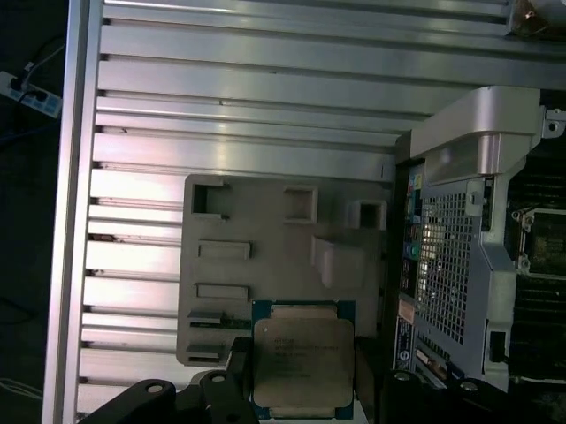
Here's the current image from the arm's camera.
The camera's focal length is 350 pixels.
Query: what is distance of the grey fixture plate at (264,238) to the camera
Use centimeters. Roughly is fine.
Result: 38 centimeters
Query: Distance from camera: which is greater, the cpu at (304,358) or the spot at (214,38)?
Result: the spot at (214,38)
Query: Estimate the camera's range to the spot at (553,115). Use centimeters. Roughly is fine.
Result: 22 centimeters
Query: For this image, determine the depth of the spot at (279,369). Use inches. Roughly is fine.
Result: 6 inches
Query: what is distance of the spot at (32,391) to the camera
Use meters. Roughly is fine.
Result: 1.20 meters
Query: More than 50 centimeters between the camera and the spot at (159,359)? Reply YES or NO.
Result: NO
